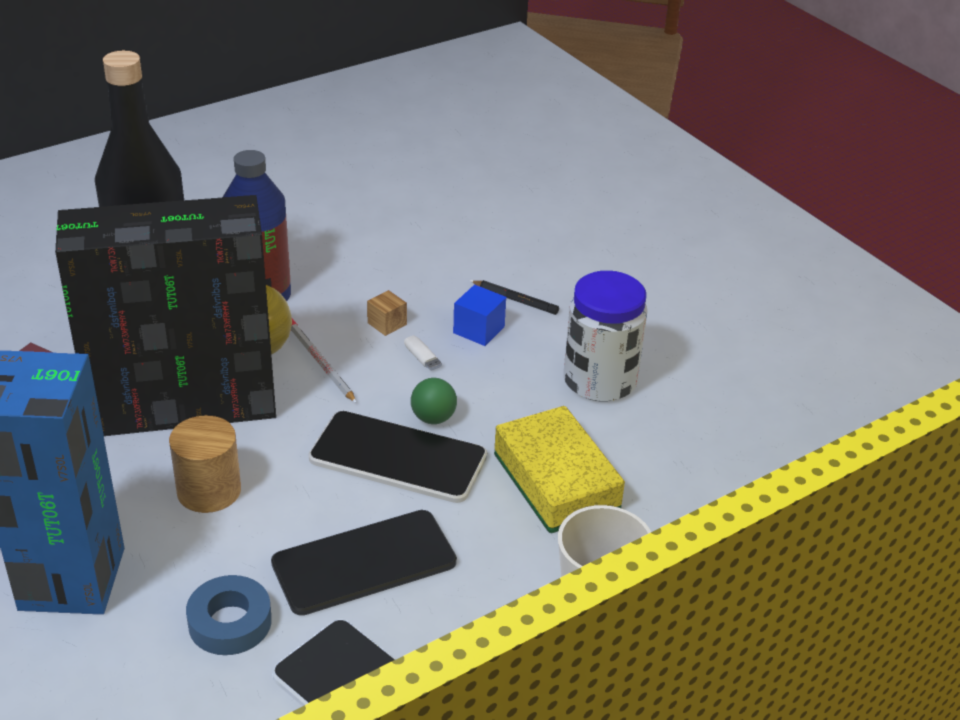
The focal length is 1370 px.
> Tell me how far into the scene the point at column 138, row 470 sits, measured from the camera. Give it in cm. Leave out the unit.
119.7
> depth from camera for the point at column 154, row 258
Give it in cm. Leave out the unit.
112.1
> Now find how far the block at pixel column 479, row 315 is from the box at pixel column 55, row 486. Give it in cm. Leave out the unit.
48.2
